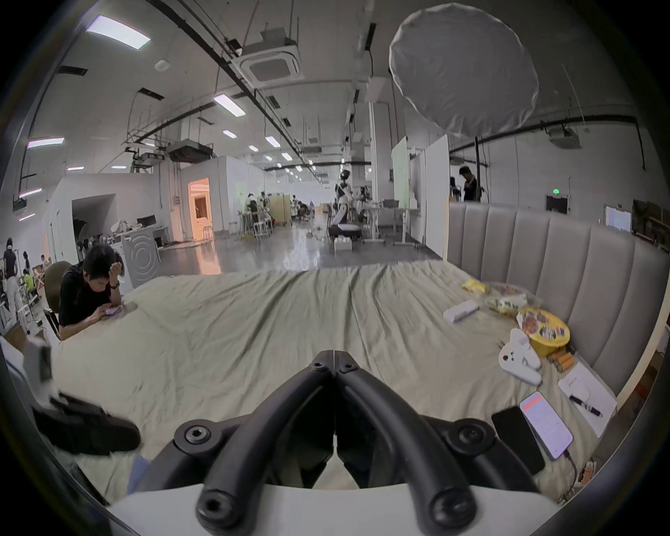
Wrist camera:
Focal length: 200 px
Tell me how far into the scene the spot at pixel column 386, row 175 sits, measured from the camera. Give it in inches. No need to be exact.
about 207 in
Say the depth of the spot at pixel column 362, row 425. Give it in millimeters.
about 64 mm
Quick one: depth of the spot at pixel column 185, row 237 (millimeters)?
about 6082 mm
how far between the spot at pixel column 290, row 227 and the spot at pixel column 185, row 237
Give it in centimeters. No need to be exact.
about 420 cm
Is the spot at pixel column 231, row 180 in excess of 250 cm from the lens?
yes
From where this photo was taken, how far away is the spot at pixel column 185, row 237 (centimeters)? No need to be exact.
about 607 cm
